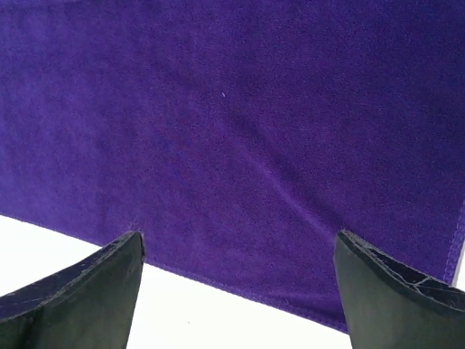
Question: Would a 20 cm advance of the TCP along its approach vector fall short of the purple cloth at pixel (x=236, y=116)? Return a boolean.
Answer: False

